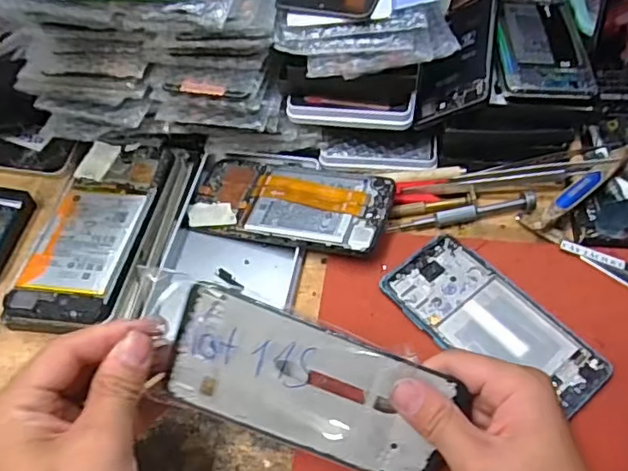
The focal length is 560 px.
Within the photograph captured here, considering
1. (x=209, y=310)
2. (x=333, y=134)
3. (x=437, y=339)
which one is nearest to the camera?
(x=209, y=310)

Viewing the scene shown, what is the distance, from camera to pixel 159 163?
47.8 centimetres

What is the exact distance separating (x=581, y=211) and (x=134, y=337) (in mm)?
333

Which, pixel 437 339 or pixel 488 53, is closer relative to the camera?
pixel 437 339

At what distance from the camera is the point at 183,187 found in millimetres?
479

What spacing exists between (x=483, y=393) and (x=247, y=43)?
289 millimetres

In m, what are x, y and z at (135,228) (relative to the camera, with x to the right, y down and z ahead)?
(-0.130, -0.003, 0.439)

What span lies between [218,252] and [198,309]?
0.146 m

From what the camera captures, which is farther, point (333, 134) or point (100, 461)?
point (333, 134)

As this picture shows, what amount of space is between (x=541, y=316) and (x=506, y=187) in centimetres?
12.4

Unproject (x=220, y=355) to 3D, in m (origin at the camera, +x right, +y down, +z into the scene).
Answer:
(-0.050, 0.066, 0.309)

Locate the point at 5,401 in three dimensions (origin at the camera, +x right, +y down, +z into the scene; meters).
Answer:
(-0.141, 0.078, 0.272)

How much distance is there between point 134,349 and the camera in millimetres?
302

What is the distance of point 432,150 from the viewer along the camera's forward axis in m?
0.475

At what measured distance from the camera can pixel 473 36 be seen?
17.80 inches

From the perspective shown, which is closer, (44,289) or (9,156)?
(44,289)

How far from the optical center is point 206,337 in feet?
1.009

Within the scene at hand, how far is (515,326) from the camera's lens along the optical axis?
0.381 m

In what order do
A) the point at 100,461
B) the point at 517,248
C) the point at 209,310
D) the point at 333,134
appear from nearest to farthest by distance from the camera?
the point at 100,461 < the point at 209,310 < the point at 517,248 < the point at 333,134

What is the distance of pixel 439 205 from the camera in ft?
1.466

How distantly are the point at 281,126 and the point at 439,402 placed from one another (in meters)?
0.273

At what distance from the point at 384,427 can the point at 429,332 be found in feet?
0.316

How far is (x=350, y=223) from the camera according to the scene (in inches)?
16.62
